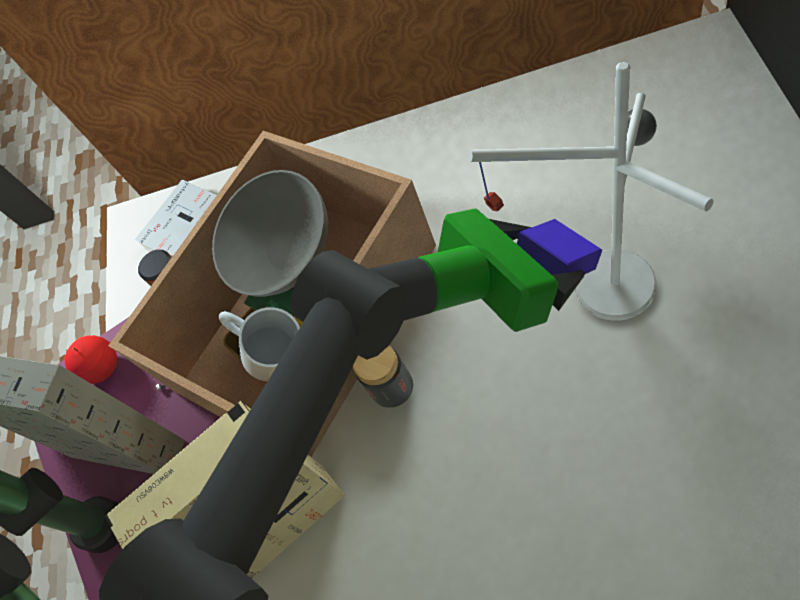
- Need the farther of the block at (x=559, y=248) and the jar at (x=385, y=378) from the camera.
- The jar
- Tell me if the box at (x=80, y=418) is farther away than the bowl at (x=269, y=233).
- No
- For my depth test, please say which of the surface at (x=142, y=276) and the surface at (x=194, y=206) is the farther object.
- The surface at (x=194, y=206)
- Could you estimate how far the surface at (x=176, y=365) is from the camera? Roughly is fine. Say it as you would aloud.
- One thousand ninety-five millimetres
